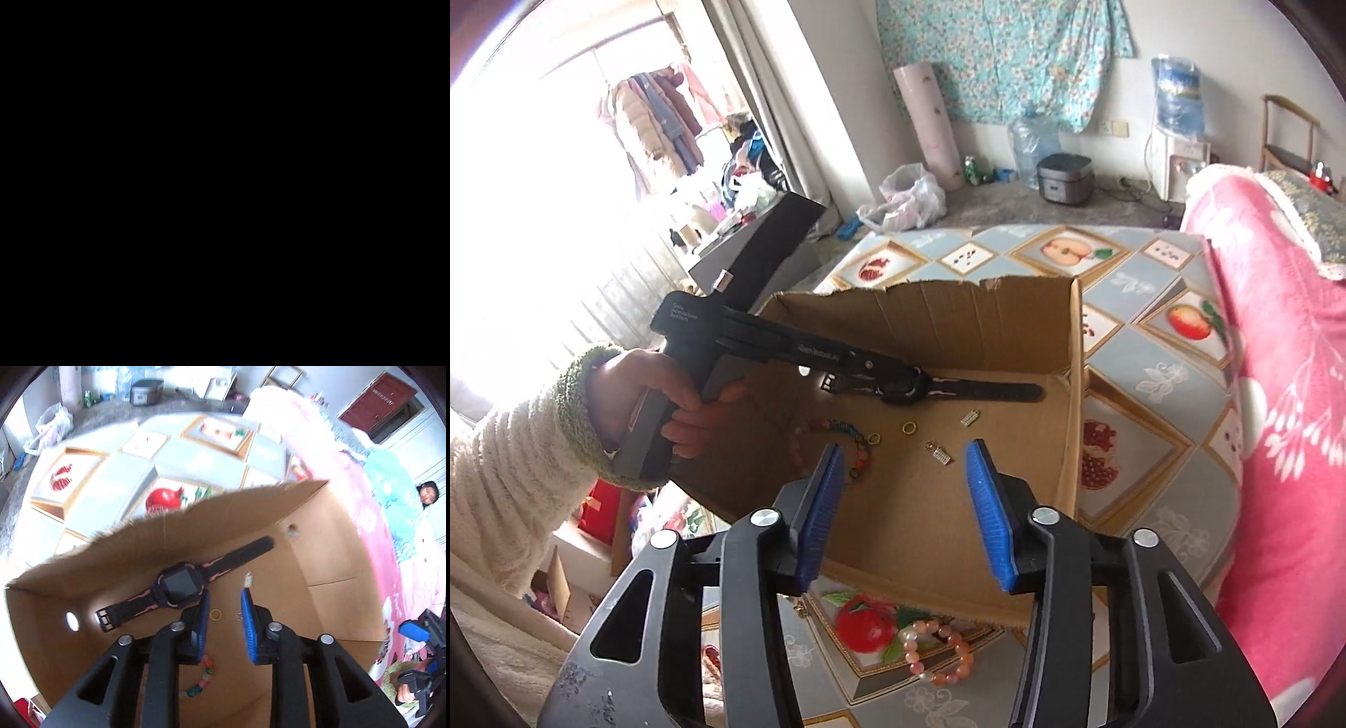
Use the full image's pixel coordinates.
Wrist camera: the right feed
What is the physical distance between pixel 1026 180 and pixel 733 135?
2085mm

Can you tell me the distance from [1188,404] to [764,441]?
16.11 inches

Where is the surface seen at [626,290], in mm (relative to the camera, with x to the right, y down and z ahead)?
(-1912, -523, 1719)

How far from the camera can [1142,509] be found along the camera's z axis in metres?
0.197

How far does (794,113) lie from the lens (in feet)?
4.377

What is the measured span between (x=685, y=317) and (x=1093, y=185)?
1760 millimetres

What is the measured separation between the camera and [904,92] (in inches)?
54.00

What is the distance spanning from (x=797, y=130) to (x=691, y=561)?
191.6 cm

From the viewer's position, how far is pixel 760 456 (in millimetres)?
317

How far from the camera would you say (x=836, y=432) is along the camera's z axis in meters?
0.339

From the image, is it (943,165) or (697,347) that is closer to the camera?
(697,347)

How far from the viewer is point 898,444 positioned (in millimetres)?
310

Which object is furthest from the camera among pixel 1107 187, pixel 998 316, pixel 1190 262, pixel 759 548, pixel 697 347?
pixel 1107 187

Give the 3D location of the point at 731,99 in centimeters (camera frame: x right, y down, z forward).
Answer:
(-116.6, -178.1, 153.0)

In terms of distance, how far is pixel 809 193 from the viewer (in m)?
1.638

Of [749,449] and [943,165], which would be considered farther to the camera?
[943,165]

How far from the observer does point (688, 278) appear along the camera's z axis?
2082 mm
